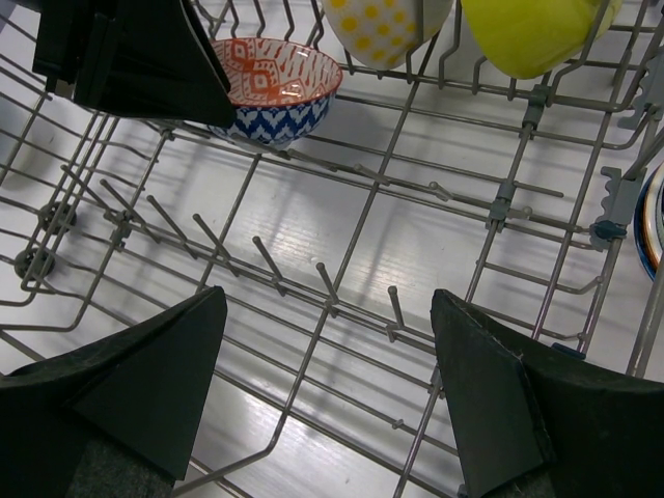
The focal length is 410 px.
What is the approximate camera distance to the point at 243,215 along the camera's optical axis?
0.364 meters

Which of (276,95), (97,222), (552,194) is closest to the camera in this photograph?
(552,194)

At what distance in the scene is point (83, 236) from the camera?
0.413 meters

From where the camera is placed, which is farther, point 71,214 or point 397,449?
point 71,214

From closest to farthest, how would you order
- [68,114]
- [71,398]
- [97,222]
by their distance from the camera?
[71,398] < [97,222] < [68,114]

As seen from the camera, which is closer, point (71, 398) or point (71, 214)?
point (71, 398)

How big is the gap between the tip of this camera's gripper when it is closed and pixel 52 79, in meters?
0.156

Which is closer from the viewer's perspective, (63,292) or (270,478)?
(270,478)

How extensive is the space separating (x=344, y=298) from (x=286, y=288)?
4.8 centimetres

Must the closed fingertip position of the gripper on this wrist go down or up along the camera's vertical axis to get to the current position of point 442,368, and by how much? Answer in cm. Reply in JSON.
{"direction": "down", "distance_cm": 2.1}

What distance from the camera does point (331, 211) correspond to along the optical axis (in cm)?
33.7

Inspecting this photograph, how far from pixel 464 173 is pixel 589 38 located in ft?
0.368

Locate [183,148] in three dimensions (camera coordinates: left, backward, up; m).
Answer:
(0.158, -0.407, 0.098)

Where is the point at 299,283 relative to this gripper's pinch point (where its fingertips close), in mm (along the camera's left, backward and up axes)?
(27, -175, -11)

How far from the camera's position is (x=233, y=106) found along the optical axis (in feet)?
0.796

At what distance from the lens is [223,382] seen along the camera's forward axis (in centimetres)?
33.0

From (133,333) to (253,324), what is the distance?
24.1 centimetres

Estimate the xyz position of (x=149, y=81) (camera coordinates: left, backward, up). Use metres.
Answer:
(0.097, -0.206, 0.084)

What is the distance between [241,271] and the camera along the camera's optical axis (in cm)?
34.4

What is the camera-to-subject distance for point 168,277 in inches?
14.70

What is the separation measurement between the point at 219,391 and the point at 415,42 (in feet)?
1.000

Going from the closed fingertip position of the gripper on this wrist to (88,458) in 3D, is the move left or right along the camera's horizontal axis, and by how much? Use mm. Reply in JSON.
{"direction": "left", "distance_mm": 39}

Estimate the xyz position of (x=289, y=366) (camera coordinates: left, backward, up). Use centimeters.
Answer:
(3.9, -31.6, -9.3)

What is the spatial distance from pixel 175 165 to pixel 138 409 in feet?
1.178

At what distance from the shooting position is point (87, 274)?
407mm

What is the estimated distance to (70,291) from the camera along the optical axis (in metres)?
0.409

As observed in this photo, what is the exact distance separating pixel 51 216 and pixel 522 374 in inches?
19.66
